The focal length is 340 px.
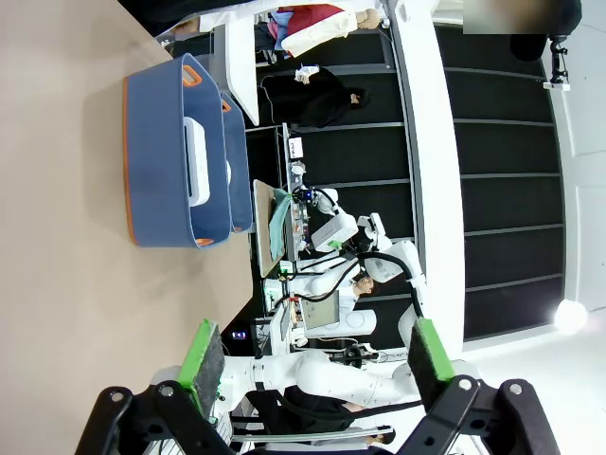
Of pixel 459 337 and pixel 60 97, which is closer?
pixel 60 97

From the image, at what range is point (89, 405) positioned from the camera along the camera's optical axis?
11.41 inches

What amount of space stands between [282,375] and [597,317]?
4459mm

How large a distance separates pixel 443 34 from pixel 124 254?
5.161 meters

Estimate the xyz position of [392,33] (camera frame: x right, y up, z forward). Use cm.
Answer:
(123.2, 315.1, 433.1)

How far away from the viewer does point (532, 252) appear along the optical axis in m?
4.106

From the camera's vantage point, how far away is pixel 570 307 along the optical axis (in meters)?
3.622

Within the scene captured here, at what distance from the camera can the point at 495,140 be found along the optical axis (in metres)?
4.040

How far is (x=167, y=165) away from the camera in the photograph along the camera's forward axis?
1.351ft

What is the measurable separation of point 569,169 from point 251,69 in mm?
4489

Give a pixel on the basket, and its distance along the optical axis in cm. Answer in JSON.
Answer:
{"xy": [156, 153], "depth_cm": 41.3}

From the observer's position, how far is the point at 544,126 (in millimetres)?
3878

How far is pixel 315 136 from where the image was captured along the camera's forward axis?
4.767m

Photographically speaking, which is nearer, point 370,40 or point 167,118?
point 167,118

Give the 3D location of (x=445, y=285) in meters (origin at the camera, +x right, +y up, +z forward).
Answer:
(1.830, -0.548, 4.343)

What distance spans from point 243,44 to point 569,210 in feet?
15.463

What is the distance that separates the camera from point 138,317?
1.424ft

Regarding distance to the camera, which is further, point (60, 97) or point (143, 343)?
point (143, 343)
